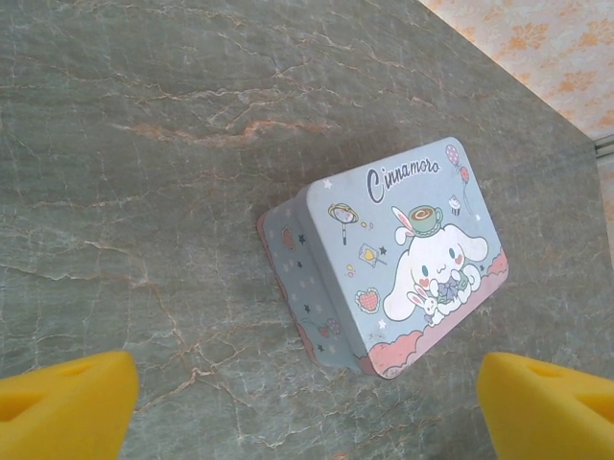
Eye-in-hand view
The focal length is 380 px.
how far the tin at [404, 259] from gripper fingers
about 17.2 cm
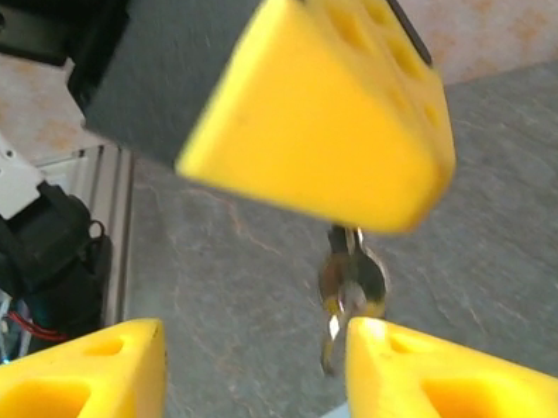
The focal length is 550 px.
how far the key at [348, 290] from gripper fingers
about 1.8 cm
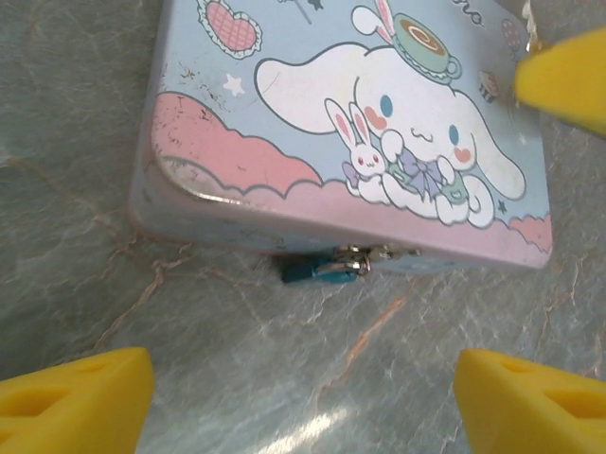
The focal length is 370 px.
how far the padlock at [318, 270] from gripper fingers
about 6.5 cm
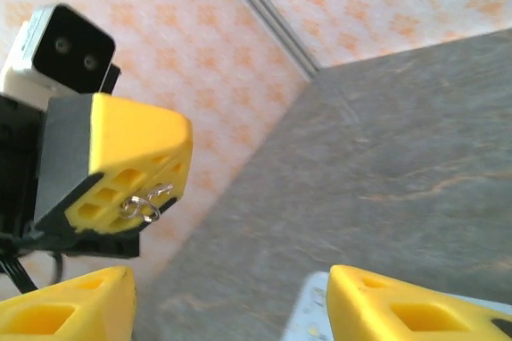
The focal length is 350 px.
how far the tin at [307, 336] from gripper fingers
about 24.4 cm
